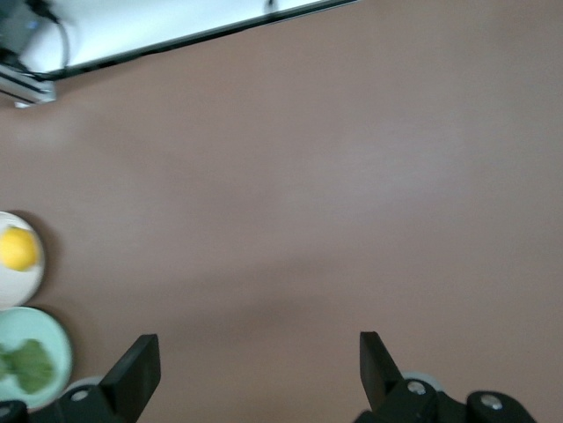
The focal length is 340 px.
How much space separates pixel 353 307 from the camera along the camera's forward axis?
1.975 feet

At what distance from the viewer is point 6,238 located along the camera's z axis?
26.03 inches

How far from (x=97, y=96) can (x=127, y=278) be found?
366 mm

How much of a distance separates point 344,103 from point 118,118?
1.440 ft

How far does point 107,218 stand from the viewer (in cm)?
67.0

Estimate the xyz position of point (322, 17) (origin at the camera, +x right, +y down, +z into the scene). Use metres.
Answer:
(0.070, -0.354, 0.612)

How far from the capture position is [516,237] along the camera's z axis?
0.56m

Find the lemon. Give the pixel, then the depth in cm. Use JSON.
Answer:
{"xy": [18, 249], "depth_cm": 65.6}

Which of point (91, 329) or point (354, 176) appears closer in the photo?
point (354, 176)

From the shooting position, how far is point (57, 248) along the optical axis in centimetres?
68.5

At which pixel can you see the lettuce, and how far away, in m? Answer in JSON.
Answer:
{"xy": [29, 367], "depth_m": 0.687}

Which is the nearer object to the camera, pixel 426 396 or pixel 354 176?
pixel 426 396

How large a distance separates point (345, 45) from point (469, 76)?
22.0cm

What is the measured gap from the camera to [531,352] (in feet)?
1.84

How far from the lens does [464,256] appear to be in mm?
577

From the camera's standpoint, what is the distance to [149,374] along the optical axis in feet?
0.45

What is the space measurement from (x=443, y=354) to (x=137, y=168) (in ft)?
2.15

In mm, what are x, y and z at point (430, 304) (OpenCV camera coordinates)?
(254, 158, 584)

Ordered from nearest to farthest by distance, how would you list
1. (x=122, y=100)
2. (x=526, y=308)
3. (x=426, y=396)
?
(x=426, y=396) → (x=526, y=308) → (x=122, y=100)
